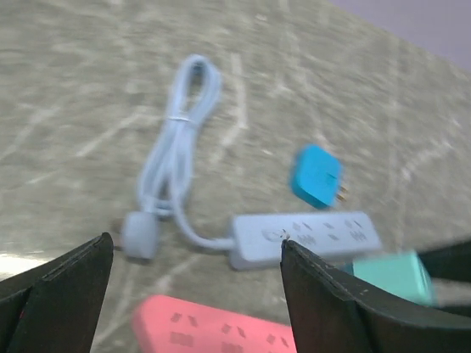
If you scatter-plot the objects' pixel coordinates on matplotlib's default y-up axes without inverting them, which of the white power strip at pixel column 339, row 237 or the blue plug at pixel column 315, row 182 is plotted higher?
the white power strip

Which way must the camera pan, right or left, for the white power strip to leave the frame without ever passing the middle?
left

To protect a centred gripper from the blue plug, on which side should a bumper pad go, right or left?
right

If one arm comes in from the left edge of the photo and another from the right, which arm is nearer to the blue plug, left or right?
right

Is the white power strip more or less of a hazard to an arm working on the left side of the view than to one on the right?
less

